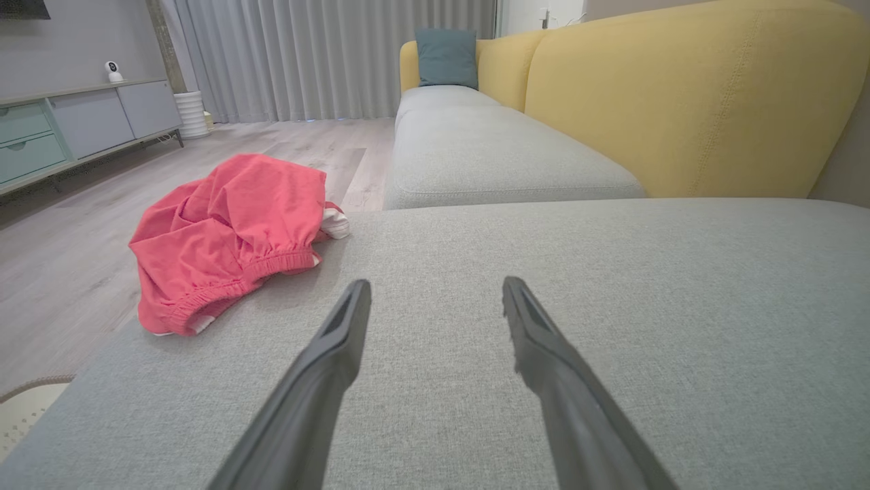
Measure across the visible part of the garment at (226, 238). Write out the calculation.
Actual size ~ 19.8 cm
Edges: (141, 287), (325, 182)
Size in the image = sqrt((325 - 141)**2 + (287 - 182)**2) = 212 px
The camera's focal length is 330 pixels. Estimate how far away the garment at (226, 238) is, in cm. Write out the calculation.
Distance from the camera = focal length * actual size / size in the image = 330 * 19.8 / 212 = 30.8 cm
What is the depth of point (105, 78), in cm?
220.6
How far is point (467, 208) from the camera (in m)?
0.494
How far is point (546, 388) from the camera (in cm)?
7.6
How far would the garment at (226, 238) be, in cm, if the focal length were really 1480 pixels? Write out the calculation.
Distance from the camera = focal length * actual size / size in the image = 1480 * 19.8 / 212 = 138.2 cm
